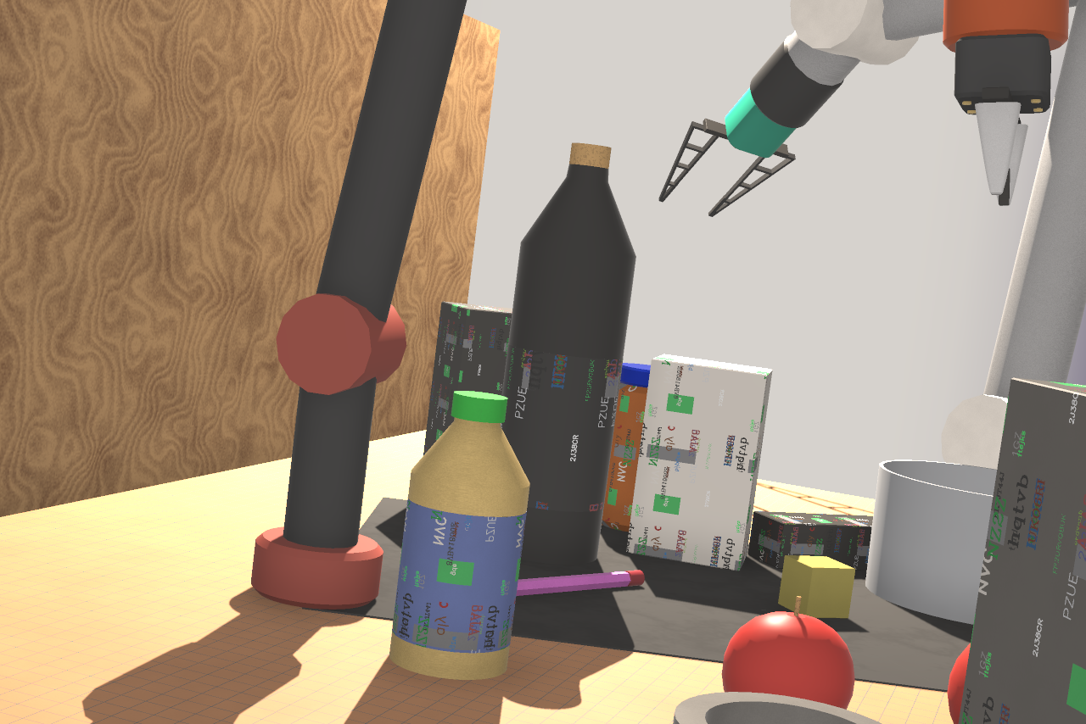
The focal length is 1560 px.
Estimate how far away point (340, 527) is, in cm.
95.8
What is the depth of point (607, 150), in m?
1.160
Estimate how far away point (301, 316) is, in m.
0.936
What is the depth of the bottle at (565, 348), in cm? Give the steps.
Actual size: about 31.2 cm
Edges: (539, 561), (591, 144)
Size in pixels = sqrt((591 - 539)^2 + (561 - 144)^2) = 420 px
Depth = focal length * actual size / size in pixels = 1560 * 31.2 / 420 = 115.9 cm
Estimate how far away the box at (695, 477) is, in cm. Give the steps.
Actual size: about 15.9 cm
Edges: (684, 561), (712, 361)
Size in pixels = sqrt((712 - 684)^2 + (561 - 361)^2) = 202 px
Depth = focal length * actual size / size in pixels = 1560 * 15.9 / 202 = 122.8 cm
